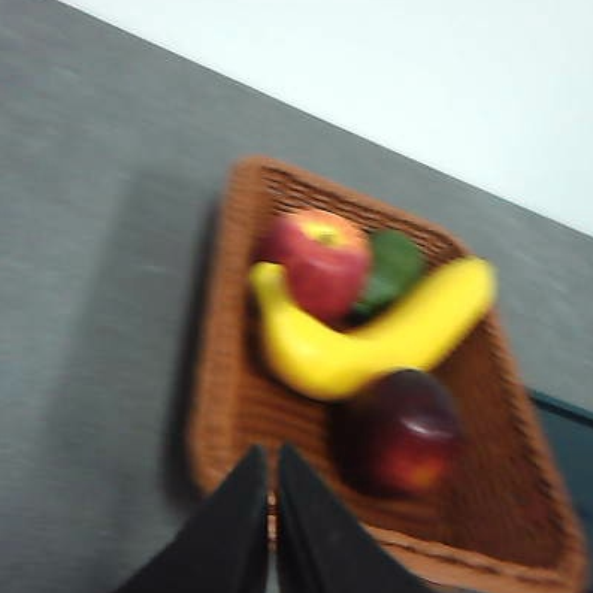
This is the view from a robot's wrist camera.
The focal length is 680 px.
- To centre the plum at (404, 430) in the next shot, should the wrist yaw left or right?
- right
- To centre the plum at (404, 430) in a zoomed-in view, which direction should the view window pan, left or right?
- right
